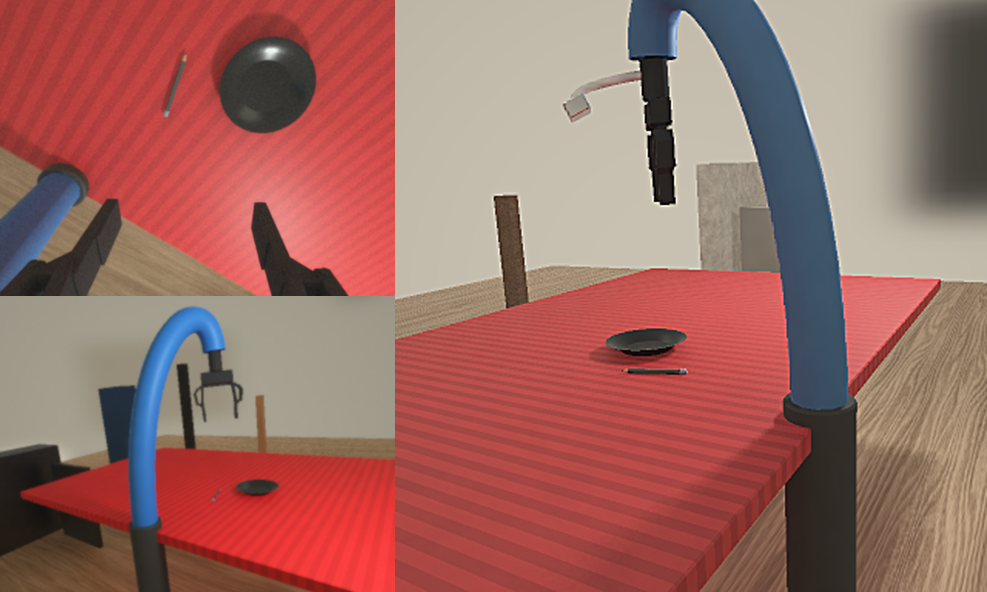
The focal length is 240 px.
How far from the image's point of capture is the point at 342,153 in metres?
0.436

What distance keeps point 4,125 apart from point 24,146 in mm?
46

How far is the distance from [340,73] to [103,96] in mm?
376

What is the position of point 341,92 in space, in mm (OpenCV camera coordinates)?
(231, -88, 389)

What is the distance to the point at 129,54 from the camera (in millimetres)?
368

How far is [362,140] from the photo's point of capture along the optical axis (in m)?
0.424

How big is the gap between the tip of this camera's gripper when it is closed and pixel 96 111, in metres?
0.309

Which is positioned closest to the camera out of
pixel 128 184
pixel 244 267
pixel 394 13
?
pixel 394 13

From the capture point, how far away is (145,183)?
0.469m

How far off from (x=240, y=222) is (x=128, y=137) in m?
0.286

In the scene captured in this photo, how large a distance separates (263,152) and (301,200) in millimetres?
139

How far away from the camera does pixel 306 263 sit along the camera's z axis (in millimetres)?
558

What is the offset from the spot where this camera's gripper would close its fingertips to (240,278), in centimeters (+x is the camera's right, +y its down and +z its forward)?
(11.1, 26.7, 41.5)

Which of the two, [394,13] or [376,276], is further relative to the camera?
[376,276]

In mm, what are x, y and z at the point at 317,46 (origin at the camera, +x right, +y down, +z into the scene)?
(178, -150, 360)

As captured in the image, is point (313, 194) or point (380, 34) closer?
point (380, 34)

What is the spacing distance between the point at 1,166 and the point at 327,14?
1471mm

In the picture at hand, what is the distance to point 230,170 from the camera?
45.3cm

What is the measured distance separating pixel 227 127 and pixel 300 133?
127 mm

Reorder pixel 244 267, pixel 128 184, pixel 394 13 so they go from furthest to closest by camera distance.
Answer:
pixel 244 267, pixel 128 184, pixel 394 13

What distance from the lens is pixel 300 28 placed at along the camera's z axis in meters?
0.350

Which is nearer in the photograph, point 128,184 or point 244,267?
point 128,184

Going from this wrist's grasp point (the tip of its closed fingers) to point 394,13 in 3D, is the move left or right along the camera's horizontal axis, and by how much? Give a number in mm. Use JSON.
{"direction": "right", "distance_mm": 284}

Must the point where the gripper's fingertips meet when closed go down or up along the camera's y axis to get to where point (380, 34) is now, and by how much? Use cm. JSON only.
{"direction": "up", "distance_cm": 21.0}

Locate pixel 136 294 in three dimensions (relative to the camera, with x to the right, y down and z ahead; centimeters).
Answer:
(-40.6, 97.5, 162.4)

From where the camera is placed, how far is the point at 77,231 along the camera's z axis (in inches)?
54.75

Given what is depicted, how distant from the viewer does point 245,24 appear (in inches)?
13.74
